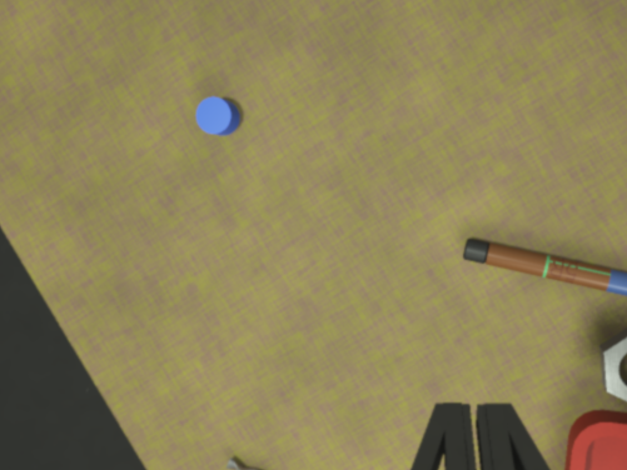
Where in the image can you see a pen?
(572,271)

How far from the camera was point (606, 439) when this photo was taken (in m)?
0.36

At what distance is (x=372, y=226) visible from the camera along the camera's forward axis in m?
0.38

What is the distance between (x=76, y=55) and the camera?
41.5 centimetres

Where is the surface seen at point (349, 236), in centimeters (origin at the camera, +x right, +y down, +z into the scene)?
(1.8, 0.1, 38.5)

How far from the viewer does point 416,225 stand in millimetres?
376

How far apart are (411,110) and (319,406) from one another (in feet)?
0.52

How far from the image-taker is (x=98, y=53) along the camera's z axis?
412mm

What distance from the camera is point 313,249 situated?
39.0 cm

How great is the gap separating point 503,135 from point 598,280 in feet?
0.27

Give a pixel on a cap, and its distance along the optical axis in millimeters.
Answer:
(218, 116), 384 millimeters

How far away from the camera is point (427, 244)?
0.38 meters

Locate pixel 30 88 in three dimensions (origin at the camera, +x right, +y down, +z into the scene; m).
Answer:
(-0.147, -0.077, 0.422)

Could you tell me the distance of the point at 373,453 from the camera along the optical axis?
15.26 inches
